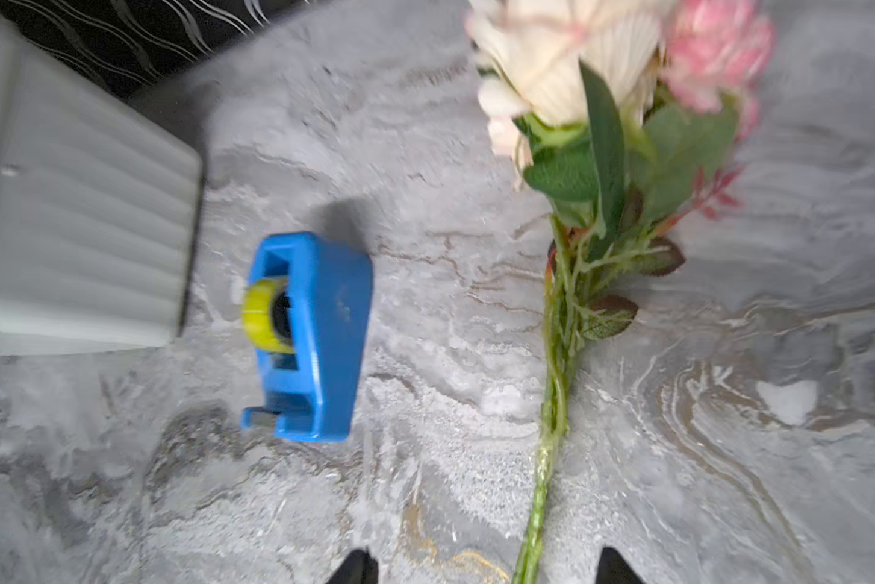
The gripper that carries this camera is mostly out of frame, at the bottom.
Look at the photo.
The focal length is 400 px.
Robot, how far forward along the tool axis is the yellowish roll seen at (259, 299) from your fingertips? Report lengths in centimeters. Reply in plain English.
Projected onto the approach axis, the distance from the fingertips to the yellowish roll seen at (259, 299) comes to 14.5 centimeters.
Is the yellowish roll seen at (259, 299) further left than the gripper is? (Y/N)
Y
